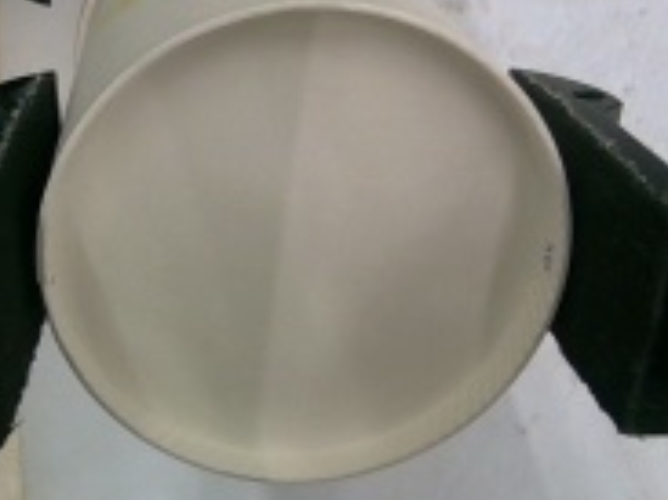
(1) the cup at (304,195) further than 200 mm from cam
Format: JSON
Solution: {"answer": false}
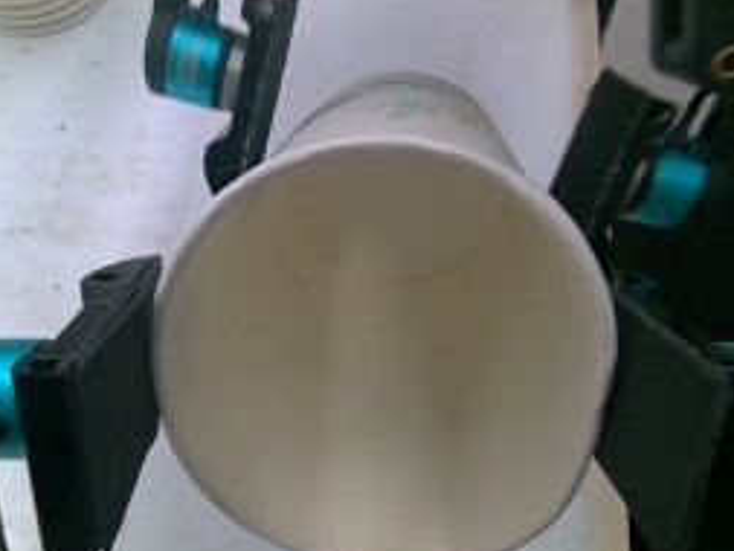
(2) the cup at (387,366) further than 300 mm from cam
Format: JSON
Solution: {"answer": false}
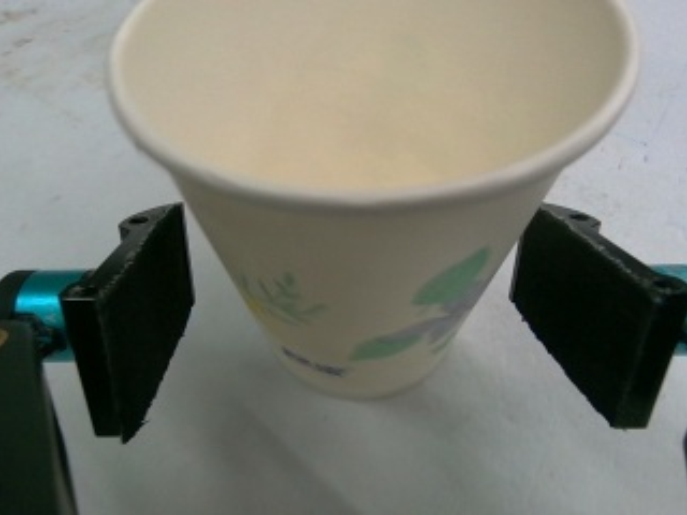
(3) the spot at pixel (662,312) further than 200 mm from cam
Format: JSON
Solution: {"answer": false}
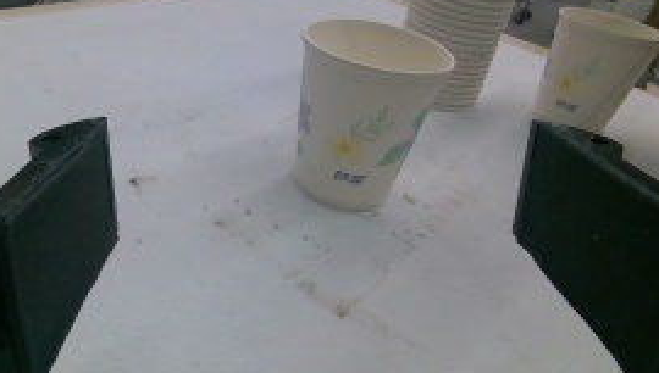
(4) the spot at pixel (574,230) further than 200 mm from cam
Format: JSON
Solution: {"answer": false}
